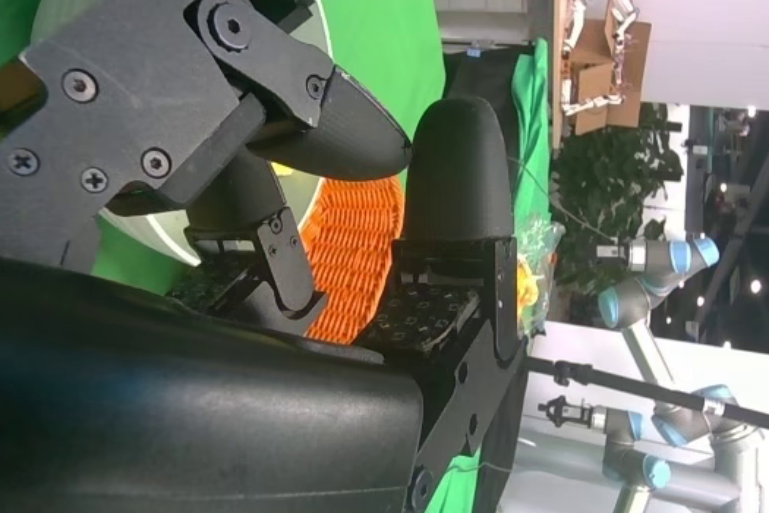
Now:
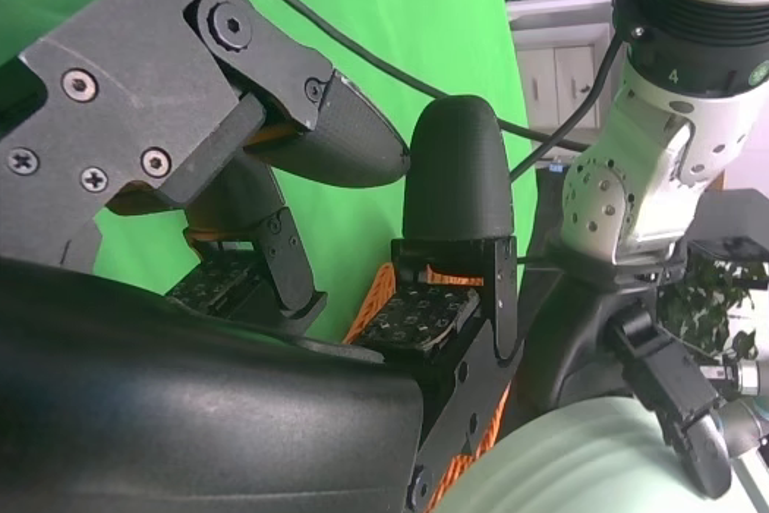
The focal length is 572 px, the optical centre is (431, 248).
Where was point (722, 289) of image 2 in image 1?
[640, 180]
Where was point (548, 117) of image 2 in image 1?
[475, 1]
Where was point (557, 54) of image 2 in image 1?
out of view
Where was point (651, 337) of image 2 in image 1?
hidden
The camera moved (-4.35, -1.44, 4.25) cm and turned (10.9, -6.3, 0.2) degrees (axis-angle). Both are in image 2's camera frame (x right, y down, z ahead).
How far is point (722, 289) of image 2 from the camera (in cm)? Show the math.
Same point in image 1: (640, 180)
Lens distortion: small
Corrected for the turn = (640, 180) rotated by (-10.9, 6.3, -0.2) degrees = (713, 288)
Parallax in x = 713 - 722 = -9 px, too small to triangulate
Depth by eye ≈ 388.4 cm
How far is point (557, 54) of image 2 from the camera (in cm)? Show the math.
Same point in image 1: out of view, so can't triangulate
Depth by eye ≈ 199.5 cm
